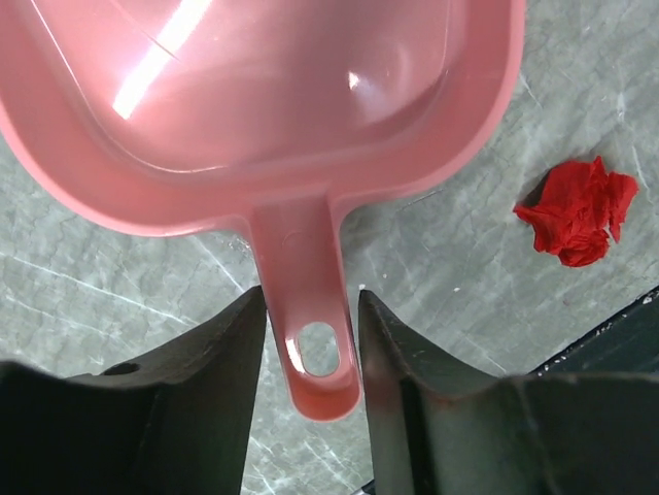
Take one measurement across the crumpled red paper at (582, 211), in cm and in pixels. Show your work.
Physical span ≈ 3.2 cm
Edge pixels: (546, 176), (610, 238)
Span in the image = √((610 - 546)² + (238 - 176)²) = 89 px
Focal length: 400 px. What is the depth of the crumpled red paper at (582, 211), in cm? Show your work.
Distance = focal length · physical span / span in the image = 400 · 3.2 / 89 = 14.4 cm
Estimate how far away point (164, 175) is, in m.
0.139
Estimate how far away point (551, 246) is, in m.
0.151
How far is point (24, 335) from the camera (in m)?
0.174
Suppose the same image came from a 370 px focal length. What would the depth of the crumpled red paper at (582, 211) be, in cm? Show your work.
Distance = focal length · physical span / span in the image = 370 · 3.2 / 89 = 13.3 cm
